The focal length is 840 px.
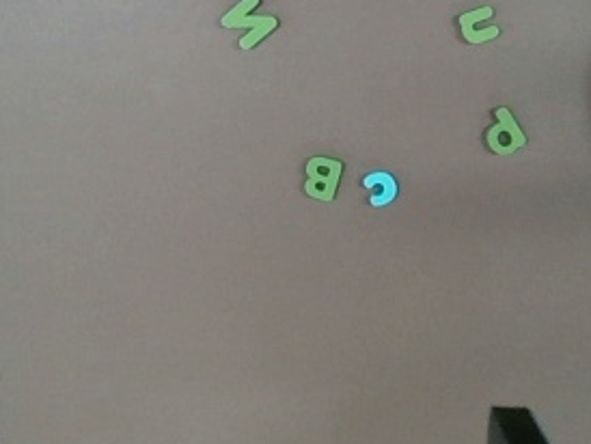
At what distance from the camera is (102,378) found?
666 millimetres

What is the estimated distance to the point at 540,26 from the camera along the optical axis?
587mm

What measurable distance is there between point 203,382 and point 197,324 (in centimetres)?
4.8

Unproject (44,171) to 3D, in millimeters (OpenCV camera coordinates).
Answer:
(-187, -38, 622)

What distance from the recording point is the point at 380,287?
642 millimetres

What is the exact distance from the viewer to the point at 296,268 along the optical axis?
25.15 inches

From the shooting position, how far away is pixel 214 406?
670 millimetres

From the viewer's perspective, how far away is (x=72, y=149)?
61.8 cm

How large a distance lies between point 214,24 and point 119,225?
0.547 feet

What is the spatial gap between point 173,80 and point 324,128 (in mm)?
115

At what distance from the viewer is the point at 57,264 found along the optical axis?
641 mm

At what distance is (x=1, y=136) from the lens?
2.020 ft

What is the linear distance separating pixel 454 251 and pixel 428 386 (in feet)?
0.36

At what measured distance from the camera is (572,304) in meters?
0.64

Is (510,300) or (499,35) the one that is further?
(510,300)

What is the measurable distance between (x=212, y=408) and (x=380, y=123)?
0.26 metres

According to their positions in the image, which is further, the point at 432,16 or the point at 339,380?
the point at 339,380

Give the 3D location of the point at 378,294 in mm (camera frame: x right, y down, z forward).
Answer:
(63, 53, 643)

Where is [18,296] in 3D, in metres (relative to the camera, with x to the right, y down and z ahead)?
(-0.212, 0.056, 0.649)

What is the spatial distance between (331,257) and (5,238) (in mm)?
247
